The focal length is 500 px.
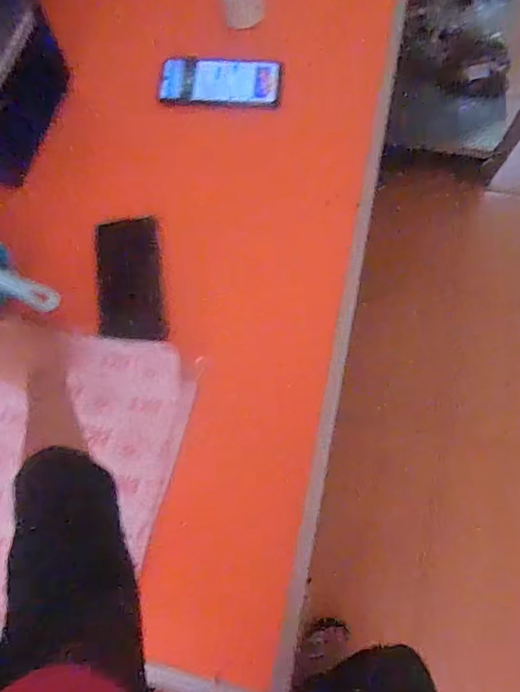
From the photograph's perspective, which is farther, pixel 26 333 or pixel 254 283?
pixel 254 283

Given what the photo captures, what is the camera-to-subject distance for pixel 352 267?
603 millimetres

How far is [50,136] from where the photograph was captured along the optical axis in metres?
0.658

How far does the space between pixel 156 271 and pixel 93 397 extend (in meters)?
0.164

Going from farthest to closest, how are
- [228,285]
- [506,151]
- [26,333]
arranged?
[506,151], [228,285], [26,333]

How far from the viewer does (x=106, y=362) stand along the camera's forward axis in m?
0.564

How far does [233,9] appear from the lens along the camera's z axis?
73.2cm

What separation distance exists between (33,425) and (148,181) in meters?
0.349

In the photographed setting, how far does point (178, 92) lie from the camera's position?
696 mm

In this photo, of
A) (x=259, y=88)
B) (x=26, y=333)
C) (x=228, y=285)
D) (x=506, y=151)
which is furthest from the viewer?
(x=506, y=151)

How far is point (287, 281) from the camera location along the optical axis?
0.614m

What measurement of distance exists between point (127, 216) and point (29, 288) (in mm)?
148

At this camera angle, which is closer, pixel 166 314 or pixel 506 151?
pixel 166 314

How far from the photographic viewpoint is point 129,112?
0.693m

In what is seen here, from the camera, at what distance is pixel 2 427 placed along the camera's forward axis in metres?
0.546

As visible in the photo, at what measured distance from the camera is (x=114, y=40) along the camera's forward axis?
2.415 feet

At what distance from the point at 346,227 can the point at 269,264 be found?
10.5 cm

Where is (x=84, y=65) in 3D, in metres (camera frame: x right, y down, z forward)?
(-0.251, -0.399, 0.714)

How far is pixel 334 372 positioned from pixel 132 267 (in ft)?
0.880

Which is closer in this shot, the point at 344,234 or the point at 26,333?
the point at 26,333

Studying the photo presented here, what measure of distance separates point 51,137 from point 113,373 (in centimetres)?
33.8

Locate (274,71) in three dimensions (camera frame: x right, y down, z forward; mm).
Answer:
(20, -384, 702)

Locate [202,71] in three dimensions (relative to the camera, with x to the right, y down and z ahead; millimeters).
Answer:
(-81, -387, 708)
